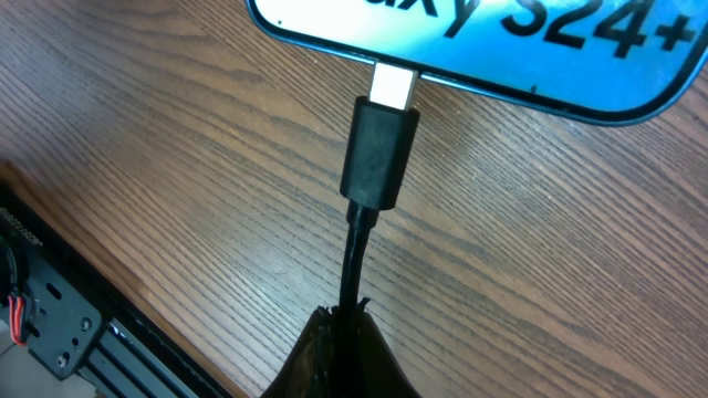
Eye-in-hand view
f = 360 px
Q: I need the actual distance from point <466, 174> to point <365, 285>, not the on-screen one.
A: 3.7 inches.
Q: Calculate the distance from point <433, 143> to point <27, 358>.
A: 14.2 inches.
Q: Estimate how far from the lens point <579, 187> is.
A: 7.8 inches.
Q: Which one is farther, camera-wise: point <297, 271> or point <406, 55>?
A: Point <297, 271>.
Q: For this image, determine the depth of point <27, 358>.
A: 11.4 inches.
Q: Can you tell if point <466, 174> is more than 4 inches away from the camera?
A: Yes.
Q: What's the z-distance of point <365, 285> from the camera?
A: 9.2 inches.
